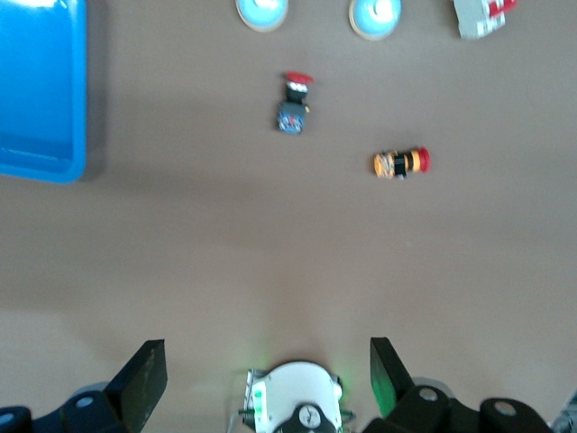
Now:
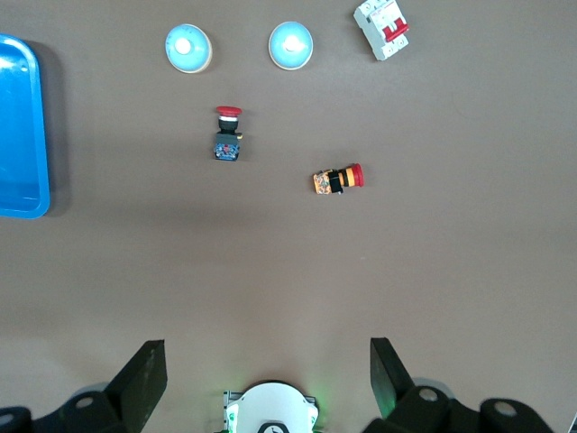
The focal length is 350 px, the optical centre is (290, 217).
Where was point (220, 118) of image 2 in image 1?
[289, 86]
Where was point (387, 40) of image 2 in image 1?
[490, 16]
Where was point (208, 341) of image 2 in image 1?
[240, 320]
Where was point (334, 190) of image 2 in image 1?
[396, 174]
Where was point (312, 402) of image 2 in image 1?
[336, 381]
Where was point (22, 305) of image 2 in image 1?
[39, 276]
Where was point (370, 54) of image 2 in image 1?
[455, 30]
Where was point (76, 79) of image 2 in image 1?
[124, 23]
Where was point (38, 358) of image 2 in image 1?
[53, 332]
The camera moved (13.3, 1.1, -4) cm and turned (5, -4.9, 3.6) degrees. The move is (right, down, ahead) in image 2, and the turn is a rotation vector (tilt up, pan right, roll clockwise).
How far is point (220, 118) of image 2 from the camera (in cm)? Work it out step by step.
Match in image 1: (289, 86)
Lens distortion: small
With the camera's turn undone = (289, 86) rotated by (-5, 4.9, -3.6) degrees = (312, 119)
Shift in x = 312 - 220 = 92 px
Pixels from centre = 312 - 290 = 22 px
Depth = (focal length · move right - pixels from centre · move ahead) / shift = (350 · 13.3 - 22 · (-4)) / 92 = (4655 - (-88)) / 92 = 4743 / 92 = 51.6 cm
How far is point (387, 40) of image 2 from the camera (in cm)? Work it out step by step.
Match in image 1: (490, 16)
Lens distortion: small
With the camera's turn undone = (490, 16) rotated by (-5, 4.9, -3.6) degrees = (509, 33)
Shift in x = 509 - 387 = 122 px
Pixels from centre = 509 - 290 = 219 px
Depth = (focal length · move right - pixels from centre · move ahead) / shift = (350 · 13.3 - 219 · (-4)) / 122 = (4655 - (-876)) / 122 = 5531 / 122 = 45.3 cm
